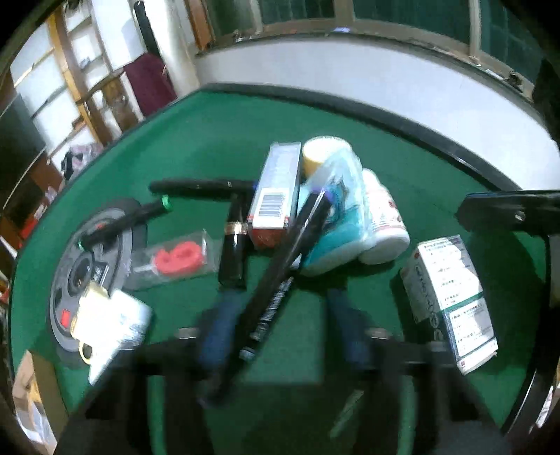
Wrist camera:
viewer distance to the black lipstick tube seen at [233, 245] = 16 cm
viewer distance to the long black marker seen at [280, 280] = 12 cm
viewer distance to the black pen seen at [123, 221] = 20 cm
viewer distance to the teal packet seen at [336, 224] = 12 cm
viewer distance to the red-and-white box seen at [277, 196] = 16 cm
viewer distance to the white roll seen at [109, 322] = 12 cm
